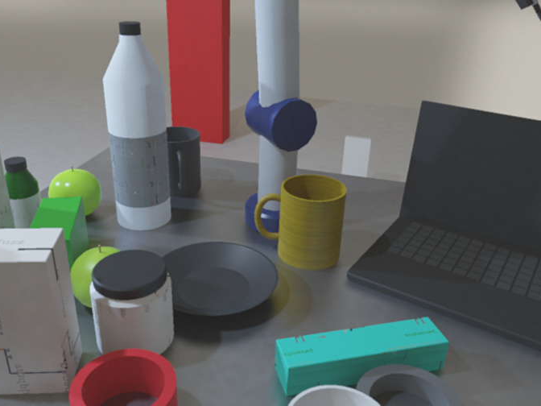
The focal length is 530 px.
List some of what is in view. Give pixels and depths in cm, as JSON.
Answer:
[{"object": "laptop", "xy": [504, 230], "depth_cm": 81.2}, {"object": "box", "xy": [13, 309], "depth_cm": 48.6}, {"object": "mug", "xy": [183, 160], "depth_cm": 89.9}]

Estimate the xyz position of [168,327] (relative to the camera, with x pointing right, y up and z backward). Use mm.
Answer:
(-114, -138, -588)

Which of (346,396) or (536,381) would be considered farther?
(536,381)

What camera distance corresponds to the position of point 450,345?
2.062 feet

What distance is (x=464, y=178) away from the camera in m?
0.82

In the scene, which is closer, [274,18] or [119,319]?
[119,319]

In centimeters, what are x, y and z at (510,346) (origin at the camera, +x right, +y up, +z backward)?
(28.0, -16.8, -63.2)

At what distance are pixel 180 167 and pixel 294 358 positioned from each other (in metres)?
0.45

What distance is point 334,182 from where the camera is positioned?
779mm

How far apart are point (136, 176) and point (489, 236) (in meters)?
0.55

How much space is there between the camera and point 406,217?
0.89 m

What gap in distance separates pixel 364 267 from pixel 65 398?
0.42 meters

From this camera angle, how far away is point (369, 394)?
0.52 metres

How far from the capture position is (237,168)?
1.08 m

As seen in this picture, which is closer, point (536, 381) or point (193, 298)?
point (536, 381)

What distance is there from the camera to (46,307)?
48.8 centimetres

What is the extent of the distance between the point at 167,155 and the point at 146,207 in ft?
0.29

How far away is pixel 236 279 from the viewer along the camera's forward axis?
0.72m
